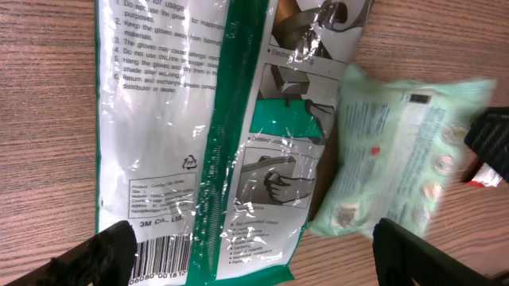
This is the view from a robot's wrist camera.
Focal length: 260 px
Operator: If a person looks straight into the lens, is the packet near (x=281, y=67) on their right side relative to the barcode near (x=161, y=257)?
Robot: no
Operator: If a strip of tape covers one side edge of the picture far enough to hide the barcode but not the packet near (x=281, y=67), which edge is it on: left or right?
Robot: left
Operator: Zoomed in at the bottom of this image and scrolling up, which of the packet near (x=281, y=67) or the barcode comes into view first?
Robot: the barcode
